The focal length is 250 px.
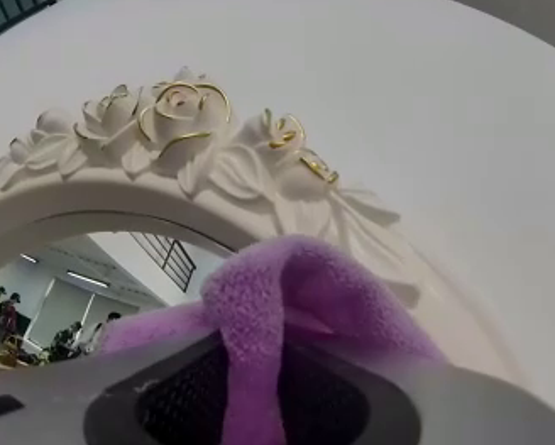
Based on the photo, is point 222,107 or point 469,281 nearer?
point 469,281

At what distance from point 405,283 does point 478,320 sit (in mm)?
35

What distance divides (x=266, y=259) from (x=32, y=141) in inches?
7.17

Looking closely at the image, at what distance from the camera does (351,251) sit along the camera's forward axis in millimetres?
101

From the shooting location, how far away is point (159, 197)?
5.04 inches

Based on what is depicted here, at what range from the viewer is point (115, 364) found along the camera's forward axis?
62 millimetres

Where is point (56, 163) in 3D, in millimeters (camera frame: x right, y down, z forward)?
(-141, -36, 128)

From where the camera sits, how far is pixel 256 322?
81mm

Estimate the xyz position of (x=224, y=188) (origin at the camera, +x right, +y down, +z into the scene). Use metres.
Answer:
(-0.024, -0.016, 0.115)

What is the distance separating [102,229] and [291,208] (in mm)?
148

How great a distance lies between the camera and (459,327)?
0.085 m

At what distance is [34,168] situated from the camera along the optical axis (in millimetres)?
125

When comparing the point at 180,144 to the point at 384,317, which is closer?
the point at 384,317

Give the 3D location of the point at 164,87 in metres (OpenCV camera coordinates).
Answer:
(-0.066, -0.080, 0.131)

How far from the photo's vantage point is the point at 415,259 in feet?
0.322

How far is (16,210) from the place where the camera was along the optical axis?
131 mm

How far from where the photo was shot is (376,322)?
8.9 cm

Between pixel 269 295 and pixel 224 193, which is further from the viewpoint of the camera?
pixel 224 193

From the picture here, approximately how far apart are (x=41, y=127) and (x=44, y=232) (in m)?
0.082

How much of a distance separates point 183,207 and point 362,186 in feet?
0.291

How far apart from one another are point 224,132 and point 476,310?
0.140 metres
